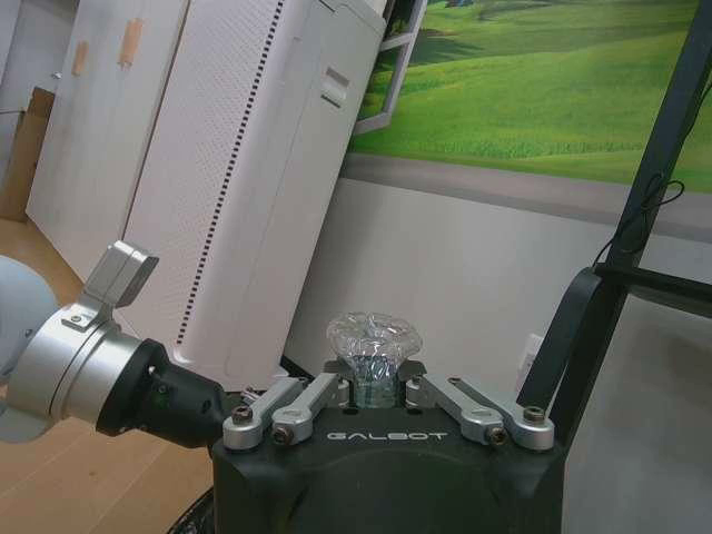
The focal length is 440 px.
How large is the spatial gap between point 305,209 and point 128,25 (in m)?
1.14

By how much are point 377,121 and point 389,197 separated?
0.841ft

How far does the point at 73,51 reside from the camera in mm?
2154

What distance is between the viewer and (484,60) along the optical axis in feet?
3.58

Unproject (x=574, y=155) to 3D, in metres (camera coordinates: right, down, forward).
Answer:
(0.468, -0.242, 0.899)

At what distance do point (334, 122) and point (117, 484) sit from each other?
0.85m

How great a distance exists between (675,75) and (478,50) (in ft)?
1.71

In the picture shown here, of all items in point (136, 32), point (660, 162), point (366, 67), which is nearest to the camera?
point (660, 162)

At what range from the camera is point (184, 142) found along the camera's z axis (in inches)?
43.16

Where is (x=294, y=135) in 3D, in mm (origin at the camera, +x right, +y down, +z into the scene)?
(-125, -307, 978)

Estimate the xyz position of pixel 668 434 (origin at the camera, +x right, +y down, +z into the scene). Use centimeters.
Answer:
(53.3, 27.3, 72.2)

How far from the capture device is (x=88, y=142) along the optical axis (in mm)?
1698

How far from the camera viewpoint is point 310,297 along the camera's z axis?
4.588 ft

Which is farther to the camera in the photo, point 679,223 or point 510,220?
point 510,220

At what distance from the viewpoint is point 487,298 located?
3.221 ft

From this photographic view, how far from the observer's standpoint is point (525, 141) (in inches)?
38.59

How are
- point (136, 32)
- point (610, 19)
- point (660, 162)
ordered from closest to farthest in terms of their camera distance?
point (660, 162) → point (610, 19) → point (136, 32)

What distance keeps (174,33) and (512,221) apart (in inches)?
43.25

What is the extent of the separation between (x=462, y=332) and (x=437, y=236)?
250 millimetres

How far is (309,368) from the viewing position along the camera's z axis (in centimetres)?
134.4

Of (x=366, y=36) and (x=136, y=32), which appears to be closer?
(x=366, y=36)

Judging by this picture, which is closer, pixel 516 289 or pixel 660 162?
pixel 660 162

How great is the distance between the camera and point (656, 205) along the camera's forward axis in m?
0.68
